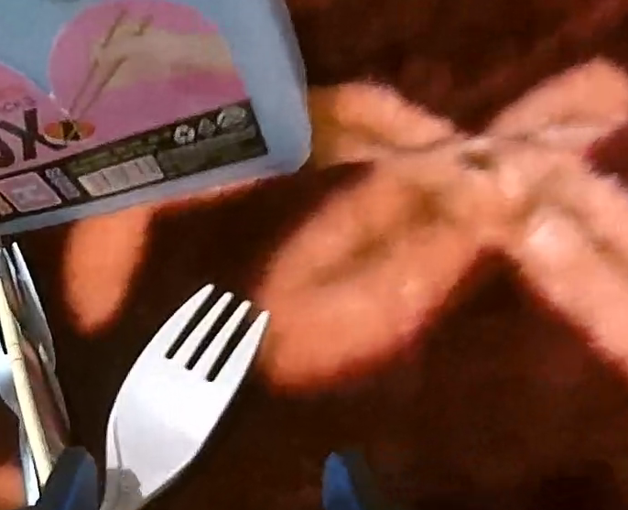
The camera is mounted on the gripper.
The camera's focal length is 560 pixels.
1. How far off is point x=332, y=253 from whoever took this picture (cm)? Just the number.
15.9
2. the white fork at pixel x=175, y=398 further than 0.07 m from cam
Yes
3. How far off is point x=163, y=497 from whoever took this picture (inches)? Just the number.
5.3
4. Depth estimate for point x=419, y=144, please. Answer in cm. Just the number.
19.1
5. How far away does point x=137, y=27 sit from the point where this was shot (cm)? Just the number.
13.1
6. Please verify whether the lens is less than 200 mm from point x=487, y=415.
Yes
